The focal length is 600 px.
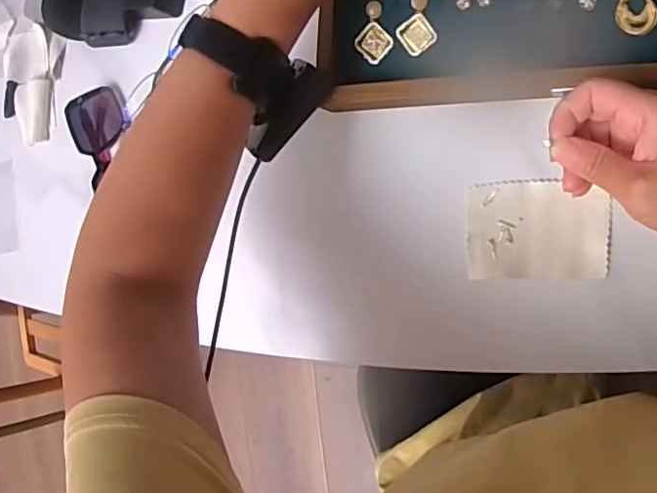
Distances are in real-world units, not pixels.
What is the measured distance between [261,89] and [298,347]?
0.200 metres

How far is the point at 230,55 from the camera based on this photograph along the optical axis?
32.7 centimetres

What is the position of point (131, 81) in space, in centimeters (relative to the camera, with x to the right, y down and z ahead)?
(-19.6, -14.1, 53.4)

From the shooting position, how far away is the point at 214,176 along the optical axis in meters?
0.342

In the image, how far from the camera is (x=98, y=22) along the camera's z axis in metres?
0.527

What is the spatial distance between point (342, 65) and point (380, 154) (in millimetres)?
69

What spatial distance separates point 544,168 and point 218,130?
20.8cm

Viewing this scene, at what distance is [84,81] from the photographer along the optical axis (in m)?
0.550

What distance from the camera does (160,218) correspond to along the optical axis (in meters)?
0.320

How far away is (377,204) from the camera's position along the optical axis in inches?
16.83

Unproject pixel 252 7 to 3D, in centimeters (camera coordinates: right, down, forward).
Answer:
(-5.1, -13.3, 33.0)

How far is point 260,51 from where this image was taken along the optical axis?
330 millimetres

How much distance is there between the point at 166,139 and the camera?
0.317m

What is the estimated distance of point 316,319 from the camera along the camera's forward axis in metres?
0.448

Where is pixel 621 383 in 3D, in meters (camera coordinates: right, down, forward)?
(0.220, 0.115, 0.422)
